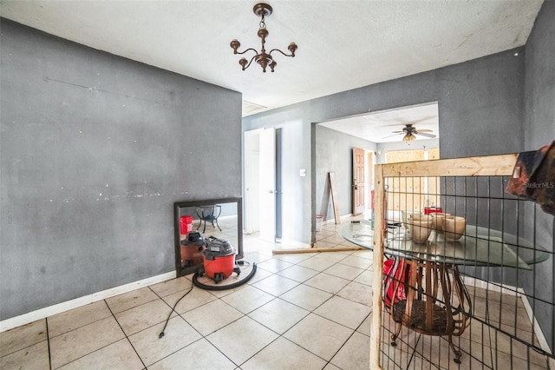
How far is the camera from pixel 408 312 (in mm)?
1739

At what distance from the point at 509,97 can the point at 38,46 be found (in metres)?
4.67

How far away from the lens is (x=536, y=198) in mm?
828

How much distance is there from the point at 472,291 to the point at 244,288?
2560 millimetres

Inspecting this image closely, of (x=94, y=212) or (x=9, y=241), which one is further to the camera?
(x=94, y=212)

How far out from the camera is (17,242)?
2133mm

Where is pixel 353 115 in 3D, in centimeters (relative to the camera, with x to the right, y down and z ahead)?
(118, -108, 378)

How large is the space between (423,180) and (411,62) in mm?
6264

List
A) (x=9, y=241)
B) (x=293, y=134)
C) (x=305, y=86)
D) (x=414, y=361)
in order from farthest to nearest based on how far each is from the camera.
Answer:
(x=293, y=134), (x=305, y=86), (x=9, y=241), (x=414, y=361)

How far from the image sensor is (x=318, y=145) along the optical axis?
616cm

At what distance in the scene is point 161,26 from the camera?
2.19 m

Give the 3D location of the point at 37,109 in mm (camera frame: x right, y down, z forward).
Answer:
(-2188, -685, 2225)

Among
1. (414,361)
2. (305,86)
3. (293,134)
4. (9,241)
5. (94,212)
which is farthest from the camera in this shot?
(293,134)

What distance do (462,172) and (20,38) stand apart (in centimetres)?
351

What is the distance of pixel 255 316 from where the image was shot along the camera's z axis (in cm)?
224

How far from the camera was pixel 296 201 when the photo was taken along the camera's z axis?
14.8ft

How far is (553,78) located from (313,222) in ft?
10.6

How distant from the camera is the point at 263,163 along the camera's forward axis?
482 cm

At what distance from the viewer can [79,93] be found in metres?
2.44

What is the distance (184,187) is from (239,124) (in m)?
1.34

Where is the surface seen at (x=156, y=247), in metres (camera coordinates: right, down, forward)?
(-1.47, 0.77, 2.97)

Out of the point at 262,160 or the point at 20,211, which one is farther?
the point at 262,160
